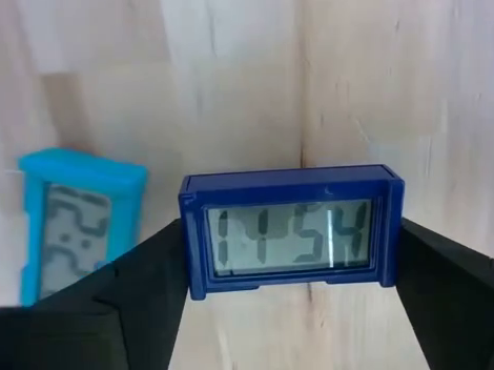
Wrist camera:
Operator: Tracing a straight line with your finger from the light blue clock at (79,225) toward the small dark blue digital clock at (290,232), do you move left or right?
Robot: right
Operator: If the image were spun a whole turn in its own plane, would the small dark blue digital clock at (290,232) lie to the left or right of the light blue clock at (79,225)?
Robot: right
